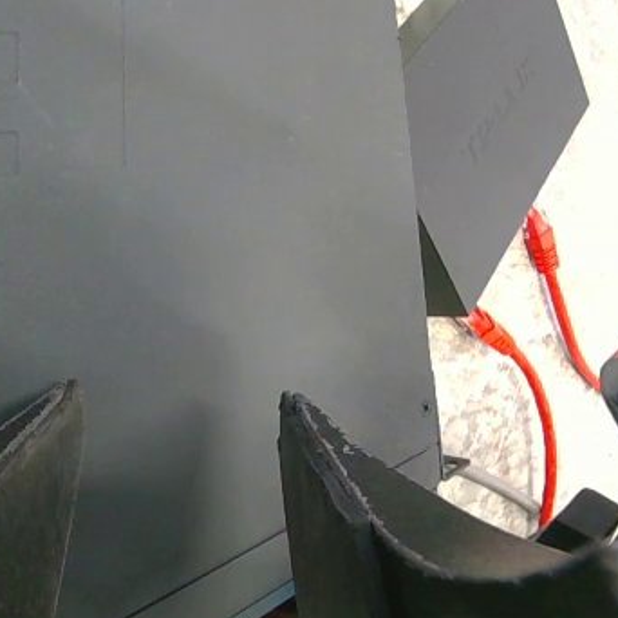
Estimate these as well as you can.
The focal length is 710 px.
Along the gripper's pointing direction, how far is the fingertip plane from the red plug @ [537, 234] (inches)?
Roughly 7.4 in.
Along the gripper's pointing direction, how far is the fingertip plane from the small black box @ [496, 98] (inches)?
Roughly 7.2 in.
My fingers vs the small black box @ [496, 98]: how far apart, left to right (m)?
It comes to 0.126 m to the right.
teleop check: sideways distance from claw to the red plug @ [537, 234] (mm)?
Something like 174 mm to the right.
